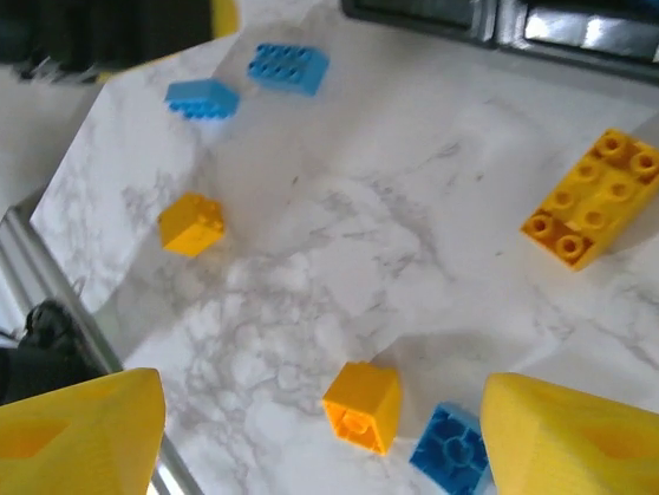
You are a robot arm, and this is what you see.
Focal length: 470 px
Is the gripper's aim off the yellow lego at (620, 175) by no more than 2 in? Nope
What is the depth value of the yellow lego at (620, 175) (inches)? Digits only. 8.1
